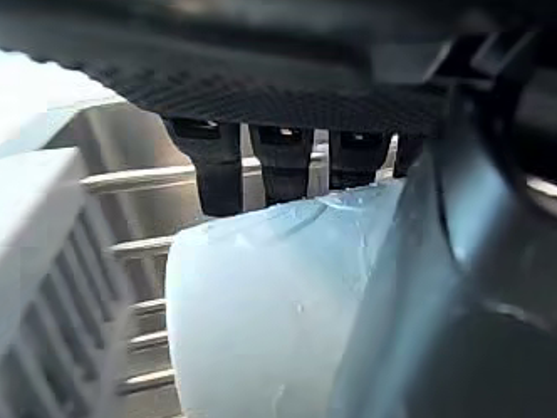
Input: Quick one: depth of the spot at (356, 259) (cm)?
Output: 9.9 cm
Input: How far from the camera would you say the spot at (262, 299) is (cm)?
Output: 10.2 cm
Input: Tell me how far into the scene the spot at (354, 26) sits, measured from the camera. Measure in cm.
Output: 5.6 cm
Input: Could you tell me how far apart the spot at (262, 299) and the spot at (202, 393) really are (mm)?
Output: 21 mm
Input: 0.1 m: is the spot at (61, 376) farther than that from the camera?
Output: yes
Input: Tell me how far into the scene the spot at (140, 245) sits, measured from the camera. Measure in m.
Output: 0.210 m
